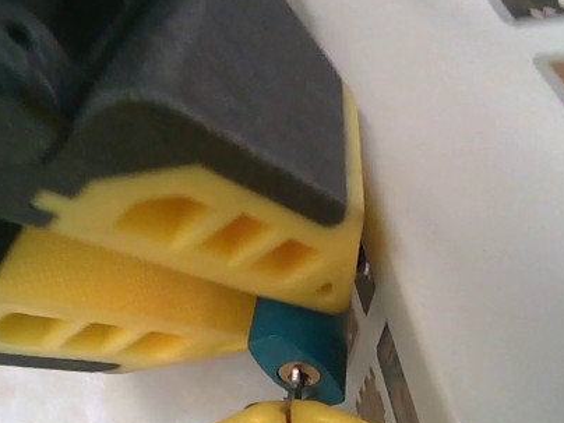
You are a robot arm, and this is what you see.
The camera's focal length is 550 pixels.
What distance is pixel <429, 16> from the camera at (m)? Depth: 0.135 m.
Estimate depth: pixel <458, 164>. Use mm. It's 105 mm away.
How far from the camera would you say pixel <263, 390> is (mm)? The depth is 163 mm.
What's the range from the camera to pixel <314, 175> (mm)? It's 71 mm away.
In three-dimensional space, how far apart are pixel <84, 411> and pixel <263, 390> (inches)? That's roughly 2.1 in.
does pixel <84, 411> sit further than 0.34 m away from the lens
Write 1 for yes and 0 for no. 0
